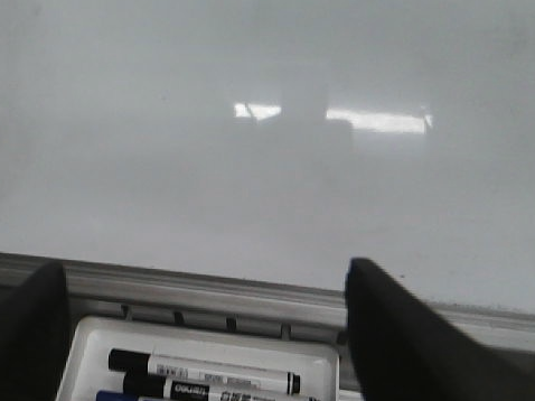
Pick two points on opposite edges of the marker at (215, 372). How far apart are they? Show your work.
Physical size: about 14.3 cm
Edges: (108, 358), (299, 384)
Apparent size = sqrt((299 - 108)^2 + (384 - 358)^2) = 193 px
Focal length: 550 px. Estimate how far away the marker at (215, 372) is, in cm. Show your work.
Depth = focal length * physical size / apparent size = 550 * 14.3 / 193 = 40.8 cm
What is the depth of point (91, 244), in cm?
29.4
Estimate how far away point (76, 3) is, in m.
0.278
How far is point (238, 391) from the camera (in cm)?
39.2
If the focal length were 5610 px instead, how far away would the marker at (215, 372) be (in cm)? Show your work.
Depth = focal length * physical size / apparent size = 5610 * 14.3 / 193 = 415.7 cm
